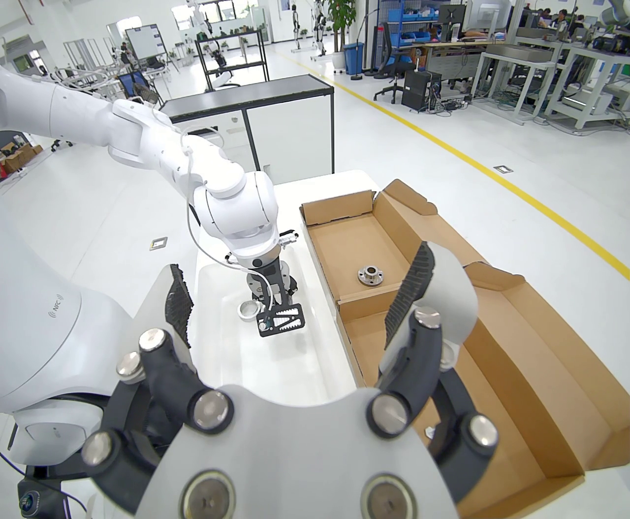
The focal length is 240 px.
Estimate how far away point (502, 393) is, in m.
0.334
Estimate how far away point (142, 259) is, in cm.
166.3
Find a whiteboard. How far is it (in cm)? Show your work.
Pixel: (145, 38)
Edges: (131, 45), (160, 37)
Size in pixels = √((160 - 131)² + (45 - 37)²) = 30 px
True size ≈ 54.0 cm
Depth = focal length · true size / size in pixels = 240 · 54.0 / 30 = 432.0 cm
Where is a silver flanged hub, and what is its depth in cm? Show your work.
Pixel: (370, 276)
Edges: (358, 275), (383, 275)
Size in pixels = 383 - 358 = 25 px
True size ≈ 5.7 cm
Depth = focal length · true size / size in pixels = 240 · 5.7 / 25 = 54.7 cm
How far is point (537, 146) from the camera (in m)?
2.209
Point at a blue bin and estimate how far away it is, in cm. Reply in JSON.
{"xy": [353, 58], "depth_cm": 447.4}
